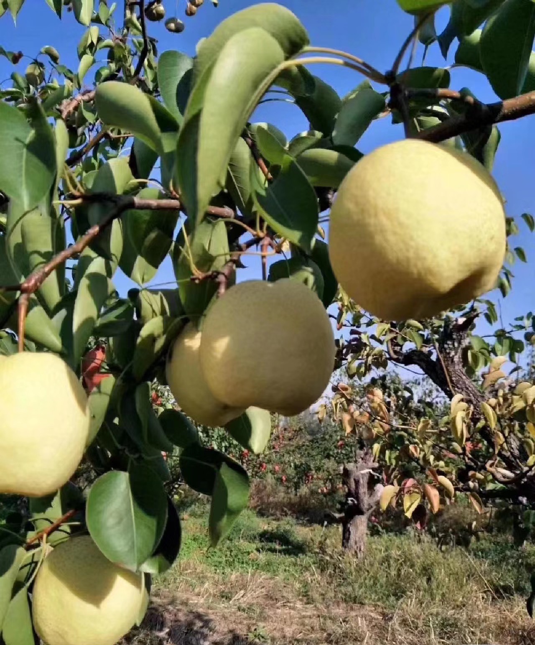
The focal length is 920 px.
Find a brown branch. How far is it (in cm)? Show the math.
Position in the image: (256, 155)
Endpoints: (244, 130), (271, 180)
Size in pixels = √((271 − 244)² + (180 − 130)²) = 57 px
Real size ≈ 3.6 cm
Depth = focal length × real size / size in pixels = 920 × 3.6 / 57 = 58.1 cm
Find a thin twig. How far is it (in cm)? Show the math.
Position in the image: (50, 528)
Endpoints: (24, 547), (75, 511)
Size in pixels = √((75 − 24)² + (547 − 511)²) = 62 px
Real size ≈ 4.6 cm
Depth = focal length × real size / size in pixels = 920 × 4.6 / 62 = 68.3 cm
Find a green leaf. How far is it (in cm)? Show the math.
Position in the image: (229, 108)
Endpoints: (191, 215), (256, 27)
Size in pixels = √((256 − 191)² + (215 − 27)²) = 199 px
Real size ≈ 9.2 cm
Depth = focal length × real size / size in pixels = 920 × 9.2 / 199 = 42.5 cm
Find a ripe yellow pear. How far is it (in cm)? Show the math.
Position in the image: (416, 231)
Endpoints: (350, 297), (481, 165)
Size in pixels = √((481 − 350)² + (297 − 165)²) = 186 px
Real size ≈ 9.0 cm
Depth = focal length × real size / size in pixels = 920 × 9.0 / 186 = 44.5 cm
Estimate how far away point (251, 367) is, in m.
0.523
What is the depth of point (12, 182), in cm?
52.5
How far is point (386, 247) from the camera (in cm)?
44.4
